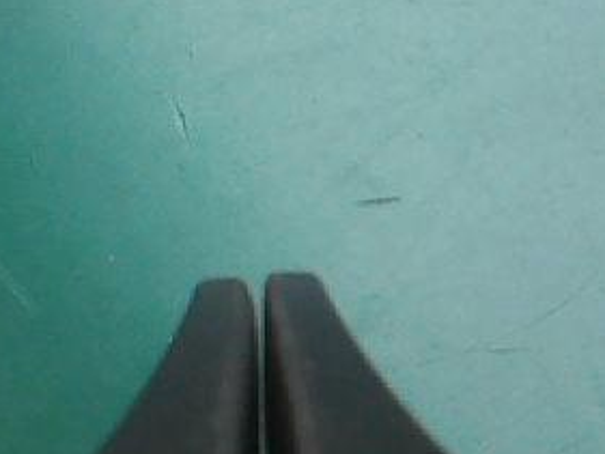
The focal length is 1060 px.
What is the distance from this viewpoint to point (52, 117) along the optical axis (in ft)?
0.821

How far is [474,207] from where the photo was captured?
0.242 meters

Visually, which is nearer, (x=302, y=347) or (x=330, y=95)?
(x=302, y=347)

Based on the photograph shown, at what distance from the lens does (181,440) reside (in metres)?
0.086

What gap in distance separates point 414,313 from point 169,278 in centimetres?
5.4

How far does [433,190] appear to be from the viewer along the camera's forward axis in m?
0.244

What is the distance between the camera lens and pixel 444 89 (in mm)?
249

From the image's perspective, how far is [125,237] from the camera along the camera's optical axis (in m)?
0.243

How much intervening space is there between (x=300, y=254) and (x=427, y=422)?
0.144 ft

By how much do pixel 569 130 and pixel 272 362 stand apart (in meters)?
0.163

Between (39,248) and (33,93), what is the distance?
38 millimetres

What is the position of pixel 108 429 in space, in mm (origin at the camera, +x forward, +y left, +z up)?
(234, 41, -43)

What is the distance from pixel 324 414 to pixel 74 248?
0.163m

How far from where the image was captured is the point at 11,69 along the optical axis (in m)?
0.253

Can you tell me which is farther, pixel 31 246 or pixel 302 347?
pixel 31 246

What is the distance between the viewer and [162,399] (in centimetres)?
9.2

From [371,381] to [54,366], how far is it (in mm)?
155

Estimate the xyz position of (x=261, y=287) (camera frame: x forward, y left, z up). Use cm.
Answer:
(24.0, 0.9, -1.3)

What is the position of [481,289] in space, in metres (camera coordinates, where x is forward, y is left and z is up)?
(0.238, -0.039, -0.013)

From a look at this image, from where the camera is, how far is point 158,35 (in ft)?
0.834

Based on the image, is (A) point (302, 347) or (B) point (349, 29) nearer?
(A) point (302, 347)
